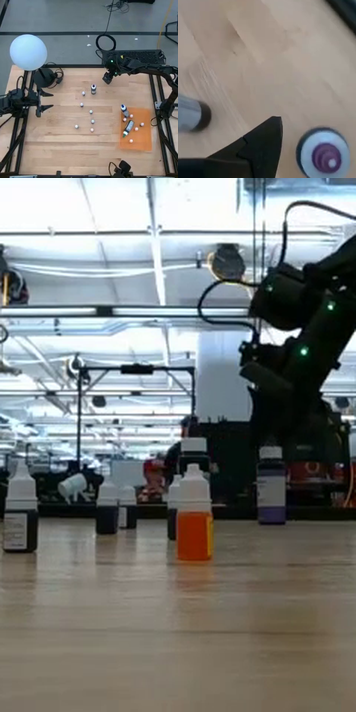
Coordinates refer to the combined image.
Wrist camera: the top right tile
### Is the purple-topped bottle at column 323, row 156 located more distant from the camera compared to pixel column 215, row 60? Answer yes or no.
No

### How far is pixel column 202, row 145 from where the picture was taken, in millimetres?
207 millimetres

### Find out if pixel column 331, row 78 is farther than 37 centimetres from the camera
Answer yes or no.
No

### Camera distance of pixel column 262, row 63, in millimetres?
218 millimetres

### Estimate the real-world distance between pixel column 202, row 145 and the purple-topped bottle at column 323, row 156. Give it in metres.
0.152 metres

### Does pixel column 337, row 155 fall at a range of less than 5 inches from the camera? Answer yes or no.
Yes

